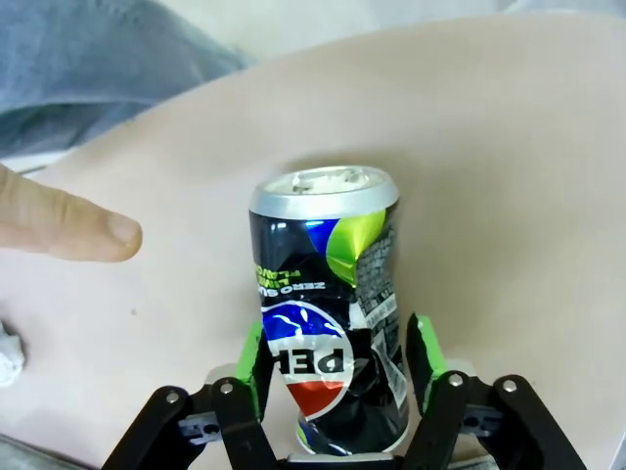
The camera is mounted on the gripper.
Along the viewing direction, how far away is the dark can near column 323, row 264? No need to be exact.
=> 11 cm
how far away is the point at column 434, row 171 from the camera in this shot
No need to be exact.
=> 14 cm
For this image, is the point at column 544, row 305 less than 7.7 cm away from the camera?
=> No
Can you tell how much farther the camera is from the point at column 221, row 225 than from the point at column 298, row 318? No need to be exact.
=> 4 cm
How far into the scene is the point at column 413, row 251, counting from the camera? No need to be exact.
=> 15 cm
